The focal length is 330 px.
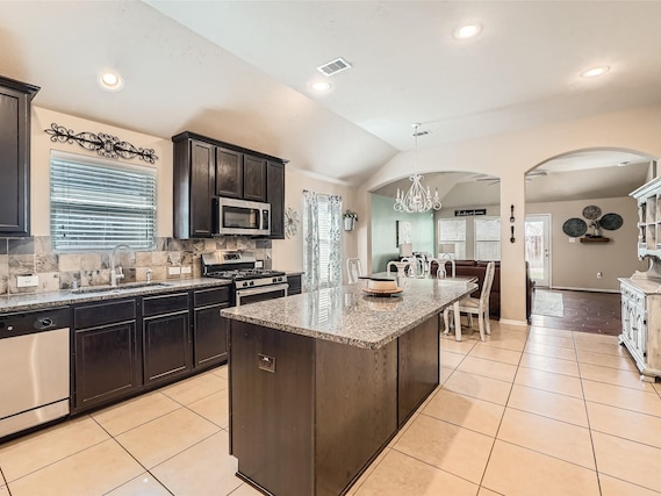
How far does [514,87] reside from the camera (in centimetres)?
376

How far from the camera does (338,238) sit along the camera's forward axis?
630 centimetres

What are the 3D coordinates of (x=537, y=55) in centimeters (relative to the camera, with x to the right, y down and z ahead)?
(192, -179, 311)

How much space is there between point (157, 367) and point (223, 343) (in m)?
0.74

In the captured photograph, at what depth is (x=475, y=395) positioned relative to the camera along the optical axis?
114 inches

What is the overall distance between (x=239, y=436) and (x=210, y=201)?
2.62 meters

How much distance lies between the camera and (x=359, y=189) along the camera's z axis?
701 centimetres

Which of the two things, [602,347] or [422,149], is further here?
[422,149]

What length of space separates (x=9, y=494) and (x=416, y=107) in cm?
497

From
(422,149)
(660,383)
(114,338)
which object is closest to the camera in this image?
(114,338)

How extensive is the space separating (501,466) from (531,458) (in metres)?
0.24

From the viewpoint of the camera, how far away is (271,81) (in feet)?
11.6

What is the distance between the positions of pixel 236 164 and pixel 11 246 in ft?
7.50

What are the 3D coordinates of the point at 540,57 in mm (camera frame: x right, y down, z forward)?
(1975, -1796, 3153)

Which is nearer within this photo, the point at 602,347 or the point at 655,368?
the point at 655,368

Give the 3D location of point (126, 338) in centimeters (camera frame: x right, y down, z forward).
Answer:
(-172, 76, 267)

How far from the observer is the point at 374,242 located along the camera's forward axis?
7463 millimetres

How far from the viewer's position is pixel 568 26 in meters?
2.73

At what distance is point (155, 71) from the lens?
2.86 metres

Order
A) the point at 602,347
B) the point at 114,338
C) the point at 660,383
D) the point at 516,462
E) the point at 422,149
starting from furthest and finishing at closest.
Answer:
the point at 422,149 > the point at 602,347 > the point at 660,383 > the point at 114,338 > the point at 516,462

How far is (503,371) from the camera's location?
3.42m

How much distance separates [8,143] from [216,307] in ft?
6.93

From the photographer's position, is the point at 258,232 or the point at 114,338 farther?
the point at 258,232
